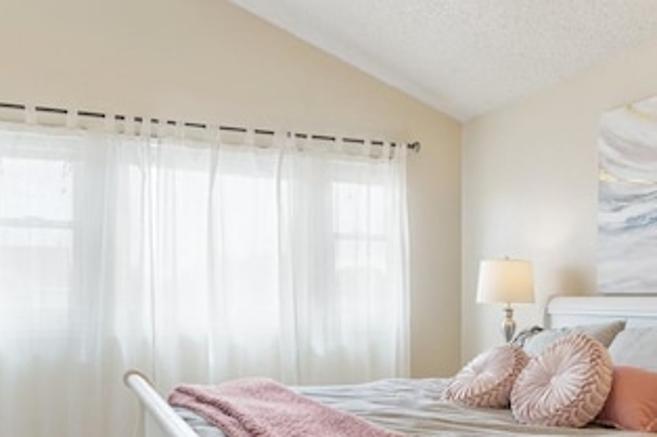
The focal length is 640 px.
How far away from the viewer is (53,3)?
13.4 ft

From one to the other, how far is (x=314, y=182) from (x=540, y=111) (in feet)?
4.95

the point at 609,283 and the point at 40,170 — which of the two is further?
the point at 40,170

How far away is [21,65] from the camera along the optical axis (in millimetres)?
3953

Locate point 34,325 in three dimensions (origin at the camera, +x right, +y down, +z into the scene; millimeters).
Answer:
(-1643, 620, 3728)

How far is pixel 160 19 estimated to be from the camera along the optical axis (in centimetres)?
425

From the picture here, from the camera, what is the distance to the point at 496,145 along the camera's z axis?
4.37 meters

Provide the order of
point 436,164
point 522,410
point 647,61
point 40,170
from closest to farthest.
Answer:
point 522,410 < point 647,61 < point 40,170 < point 436,164

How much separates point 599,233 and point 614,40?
38.9 inches

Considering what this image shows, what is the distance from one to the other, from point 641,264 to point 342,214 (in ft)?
6.50

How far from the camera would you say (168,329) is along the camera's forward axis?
3.93 metres

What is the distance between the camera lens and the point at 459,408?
7.71 ft

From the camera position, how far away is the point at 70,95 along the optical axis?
399cm

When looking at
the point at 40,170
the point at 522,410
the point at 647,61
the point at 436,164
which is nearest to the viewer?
the point at 522,410

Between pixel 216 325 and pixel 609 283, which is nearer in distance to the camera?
pixel 609 283

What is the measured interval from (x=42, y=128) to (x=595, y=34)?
3.07 metres

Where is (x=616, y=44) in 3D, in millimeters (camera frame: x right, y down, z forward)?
(1497, -890, 3298)

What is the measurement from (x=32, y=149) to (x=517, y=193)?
2.91 meters

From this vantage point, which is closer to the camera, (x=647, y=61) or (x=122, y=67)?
(x=647, y=61)

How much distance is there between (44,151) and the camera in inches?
152

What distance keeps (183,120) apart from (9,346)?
165 centimetres

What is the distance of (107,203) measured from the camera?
3882 millimetres

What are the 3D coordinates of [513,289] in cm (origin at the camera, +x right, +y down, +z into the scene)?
(105, 40, 348)
